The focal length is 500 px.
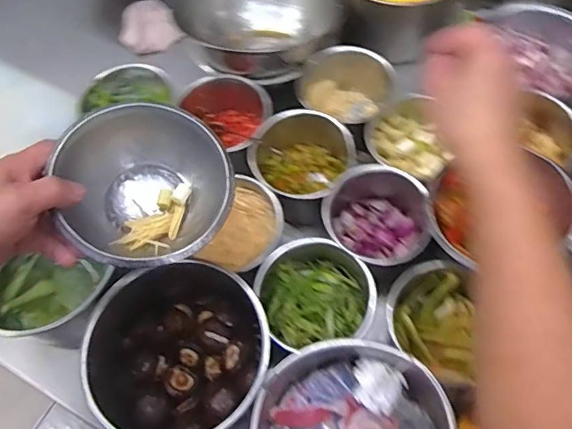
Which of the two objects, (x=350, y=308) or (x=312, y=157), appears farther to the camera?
(x=312, y=157)

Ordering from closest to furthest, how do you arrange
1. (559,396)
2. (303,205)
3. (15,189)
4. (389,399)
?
(559,396)
(15,189)
(389,399)
(303,205)

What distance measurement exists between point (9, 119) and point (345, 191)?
0.526 m

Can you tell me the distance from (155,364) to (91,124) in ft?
0.847

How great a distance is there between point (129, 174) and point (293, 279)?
199 mm

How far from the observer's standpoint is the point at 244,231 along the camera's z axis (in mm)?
575

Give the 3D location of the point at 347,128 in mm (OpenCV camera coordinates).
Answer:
(74, -105, 604)

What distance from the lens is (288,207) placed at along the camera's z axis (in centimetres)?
62.9

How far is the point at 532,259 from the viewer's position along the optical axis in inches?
12.75

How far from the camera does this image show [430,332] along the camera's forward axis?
540mm

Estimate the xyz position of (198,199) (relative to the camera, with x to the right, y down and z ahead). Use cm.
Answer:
(-8.4, -1.4, 48.0)

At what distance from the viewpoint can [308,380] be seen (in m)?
0.491

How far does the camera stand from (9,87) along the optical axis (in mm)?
756

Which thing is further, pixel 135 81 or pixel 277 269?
pixel 135 81

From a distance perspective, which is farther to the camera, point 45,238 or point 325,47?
point 325,47

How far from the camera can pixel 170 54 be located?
0.805 meters

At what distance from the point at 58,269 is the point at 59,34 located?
0.422 meters

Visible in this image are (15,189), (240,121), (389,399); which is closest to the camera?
(15,189)

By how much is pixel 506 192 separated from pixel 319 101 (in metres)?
0.397

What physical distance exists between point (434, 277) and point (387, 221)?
0.328 ft

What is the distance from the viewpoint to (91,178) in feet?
1.507

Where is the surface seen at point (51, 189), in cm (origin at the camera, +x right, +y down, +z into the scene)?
(-18.2, -1.9, 39.0)

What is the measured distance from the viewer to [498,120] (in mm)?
357
